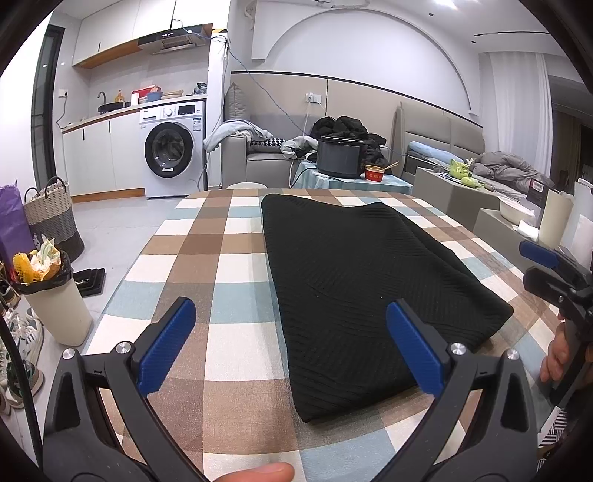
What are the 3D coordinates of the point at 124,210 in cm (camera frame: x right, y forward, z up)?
(-179.2, 207.0, 25.0)

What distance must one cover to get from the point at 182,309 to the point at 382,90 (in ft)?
12.818

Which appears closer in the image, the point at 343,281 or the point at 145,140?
the point at 343,281

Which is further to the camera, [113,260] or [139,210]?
[139,210]

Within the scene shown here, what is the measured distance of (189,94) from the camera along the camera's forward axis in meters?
2.144

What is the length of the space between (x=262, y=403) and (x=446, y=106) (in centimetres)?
480.7

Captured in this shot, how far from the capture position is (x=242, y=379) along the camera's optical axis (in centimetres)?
17.5

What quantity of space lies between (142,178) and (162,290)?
2729 mm

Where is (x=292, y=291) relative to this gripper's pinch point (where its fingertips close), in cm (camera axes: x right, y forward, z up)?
(0.6, 12.7, -3.2)

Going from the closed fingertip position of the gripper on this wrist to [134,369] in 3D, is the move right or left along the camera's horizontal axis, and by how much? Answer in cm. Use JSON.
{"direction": "left", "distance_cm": 5.5}

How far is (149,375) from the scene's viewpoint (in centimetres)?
6.2

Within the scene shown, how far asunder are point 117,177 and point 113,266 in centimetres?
175.3

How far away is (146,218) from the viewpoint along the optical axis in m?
1.915

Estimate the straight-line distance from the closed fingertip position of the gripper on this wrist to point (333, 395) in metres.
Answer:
0.097

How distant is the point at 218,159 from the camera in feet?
7.050

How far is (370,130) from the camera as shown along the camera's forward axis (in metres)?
3.169

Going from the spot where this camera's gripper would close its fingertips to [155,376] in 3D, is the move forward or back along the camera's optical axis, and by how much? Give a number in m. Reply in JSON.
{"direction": "back", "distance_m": 0.065}

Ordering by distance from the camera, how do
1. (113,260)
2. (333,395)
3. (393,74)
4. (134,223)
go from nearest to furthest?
(333,395) → (113,260) → (134,223) → (393,74)

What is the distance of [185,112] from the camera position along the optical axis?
1.975 metres

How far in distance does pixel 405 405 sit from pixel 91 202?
142.13 inches

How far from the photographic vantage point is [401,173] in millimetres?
3314

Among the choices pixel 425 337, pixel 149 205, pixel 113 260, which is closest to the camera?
pixel 425 337

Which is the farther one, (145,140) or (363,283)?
(145,140)

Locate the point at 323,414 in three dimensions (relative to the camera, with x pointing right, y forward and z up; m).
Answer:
(0.026, 0.129, -0.133)

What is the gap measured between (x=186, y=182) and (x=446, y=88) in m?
4.625

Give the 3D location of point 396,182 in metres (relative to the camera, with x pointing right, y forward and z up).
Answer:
(0.757, 1.454, 0.354)

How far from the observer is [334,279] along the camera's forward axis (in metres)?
0.285
